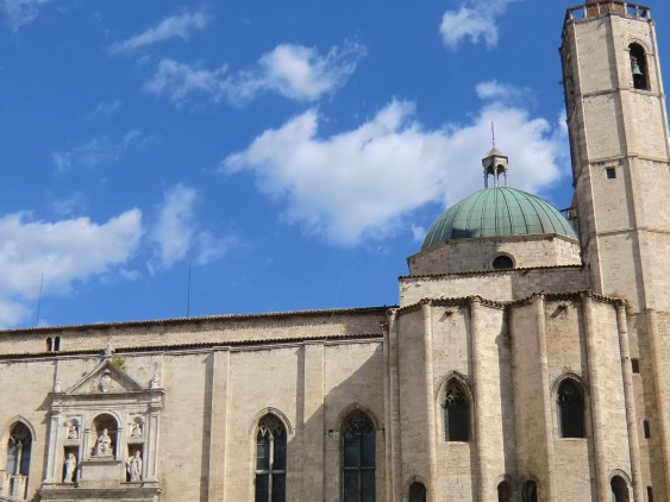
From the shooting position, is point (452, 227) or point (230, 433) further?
point (452, 227)

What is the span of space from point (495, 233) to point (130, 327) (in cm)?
1802

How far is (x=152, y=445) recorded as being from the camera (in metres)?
37.8

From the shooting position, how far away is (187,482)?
122ft

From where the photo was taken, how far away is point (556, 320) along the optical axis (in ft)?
113

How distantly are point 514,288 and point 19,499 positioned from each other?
74.9ft

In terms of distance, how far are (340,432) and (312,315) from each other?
5.89 metres

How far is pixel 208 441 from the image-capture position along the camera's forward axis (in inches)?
1476

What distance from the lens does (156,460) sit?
37570mm

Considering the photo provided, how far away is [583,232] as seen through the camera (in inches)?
1547

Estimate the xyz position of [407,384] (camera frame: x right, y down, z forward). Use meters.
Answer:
(2.77, 5.14, 34.73)

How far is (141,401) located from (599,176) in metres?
21.6

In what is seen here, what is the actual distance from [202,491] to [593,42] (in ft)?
85.4

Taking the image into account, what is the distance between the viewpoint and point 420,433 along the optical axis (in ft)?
110

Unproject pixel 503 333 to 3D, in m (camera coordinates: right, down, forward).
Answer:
(6.46, 3.20, 35.03)

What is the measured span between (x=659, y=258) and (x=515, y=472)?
10853 mm

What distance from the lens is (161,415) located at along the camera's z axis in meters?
38.3

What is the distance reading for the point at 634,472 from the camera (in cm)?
3236

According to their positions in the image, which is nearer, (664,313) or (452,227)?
(664,313)

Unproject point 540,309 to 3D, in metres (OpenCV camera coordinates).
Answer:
(7.66, 2.23, 34.23)

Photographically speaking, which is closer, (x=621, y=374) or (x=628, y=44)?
(x=621, y=374)
